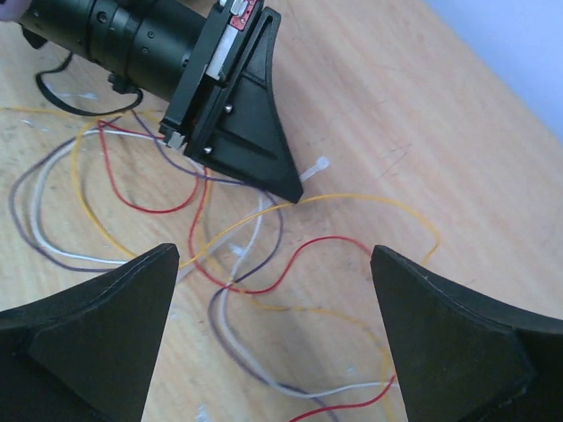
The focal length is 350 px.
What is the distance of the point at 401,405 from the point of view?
25.3cm

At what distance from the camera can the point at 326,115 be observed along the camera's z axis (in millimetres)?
360

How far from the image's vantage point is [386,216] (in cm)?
32.4

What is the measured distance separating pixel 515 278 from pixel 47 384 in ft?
1.244

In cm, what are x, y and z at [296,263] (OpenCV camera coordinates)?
(1.2, 4.2, 28.1)

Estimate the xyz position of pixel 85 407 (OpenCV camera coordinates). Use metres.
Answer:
(-0.045, 0.045, 0.081)

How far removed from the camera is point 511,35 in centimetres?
49.0

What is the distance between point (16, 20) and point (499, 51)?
1.902 feet

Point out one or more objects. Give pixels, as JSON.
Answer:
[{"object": "wires", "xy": [231, 282]}]

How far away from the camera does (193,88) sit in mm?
196

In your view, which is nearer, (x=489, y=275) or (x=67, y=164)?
(x=67, y=164)

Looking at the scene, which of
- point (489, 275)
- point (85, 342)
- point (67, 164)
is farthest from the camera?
point (489, 275)

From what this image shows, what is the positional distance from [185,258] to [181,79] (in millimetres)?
127

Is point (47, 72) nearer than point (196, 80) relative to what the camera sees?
No

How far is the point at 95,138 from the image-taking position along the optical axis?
0.923ft

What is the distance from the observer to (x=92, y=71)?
1.014 feet

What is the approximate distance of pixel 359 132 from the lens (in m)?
0.362

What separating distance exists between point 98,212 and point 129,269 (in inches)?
6.80
